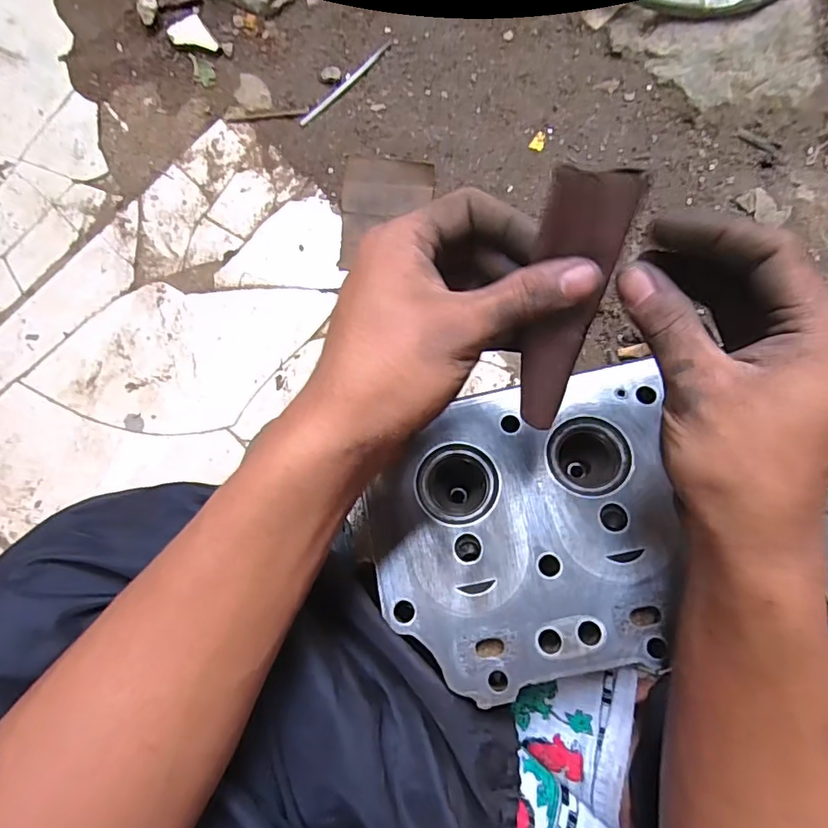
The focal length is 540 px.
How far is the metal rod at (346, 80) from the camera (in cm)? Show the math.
Edge pixels: (301, 126), (390, 42)
True span ≈ 10.7 cm
Apparent span = √((390 − 301)² + (126 − 42)²) = 122 px
Distance = focal length × true span / apparent span = 540 × 10.7 / 122 = 47.4 cm
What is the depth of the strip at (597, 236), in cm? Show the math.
Edge pixels: (632, 168), (528, 425)
True span ≈ 12.2 cm
Apparent span = √((632 − 528)² + (425 − 168)²) = 277 px
Distance = focal length × true span / apparent span = 540 × 12.2 / 277 = 23.8 cm
